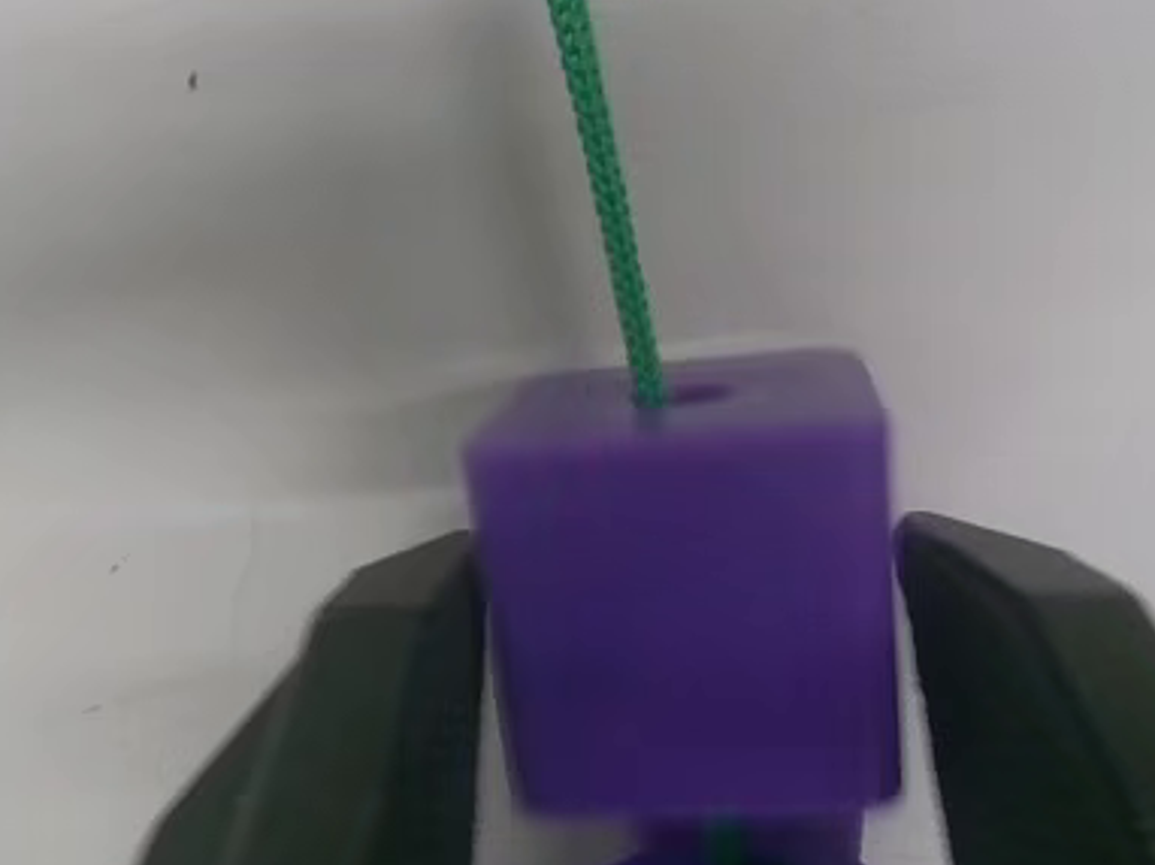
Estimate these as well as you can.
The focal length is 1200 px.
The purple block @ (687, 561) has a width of 2.9 cm.
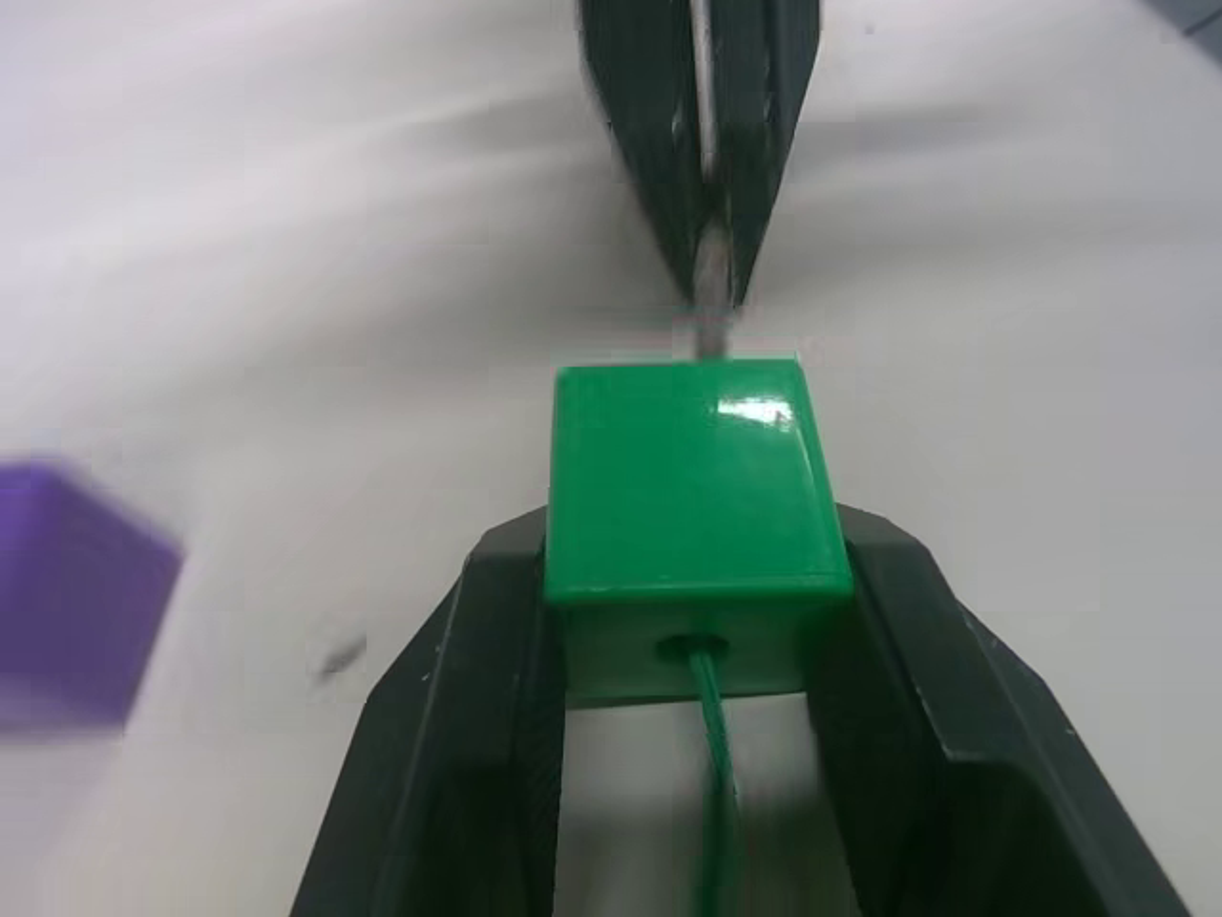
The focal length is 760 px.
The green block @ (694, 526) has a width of 2.8 cm.
